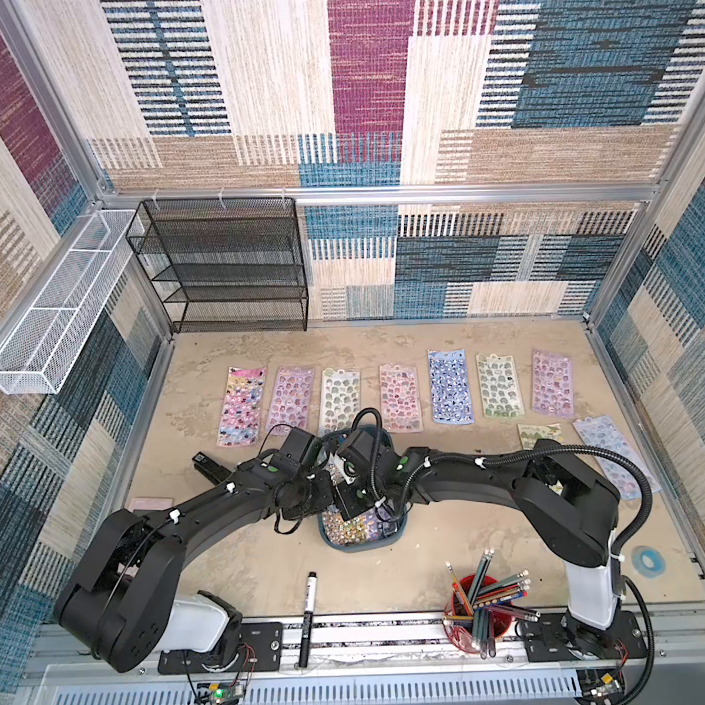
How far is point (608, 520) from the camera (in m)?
0.516
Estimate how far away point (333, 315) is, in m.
1.252
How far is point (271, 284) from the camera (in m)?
1.168
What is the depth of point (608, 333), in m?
1.212
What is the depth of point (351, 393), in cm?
108.0
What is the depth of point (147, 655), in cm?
45.4
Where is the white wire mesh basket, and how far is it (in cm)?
(44, 346), 72.8 cm
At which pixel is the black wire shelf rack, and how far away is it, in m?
(211, 264), 1.121 m
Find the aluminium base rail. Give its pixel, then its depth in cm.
(416, 651), 74.7 cm
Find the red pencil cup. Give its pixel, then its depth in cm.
(479, 611), 72.5 cm
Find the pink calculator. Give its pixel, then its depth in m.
(136, 502), 0.900 m
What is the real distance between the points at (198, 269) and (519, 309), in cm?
87.0
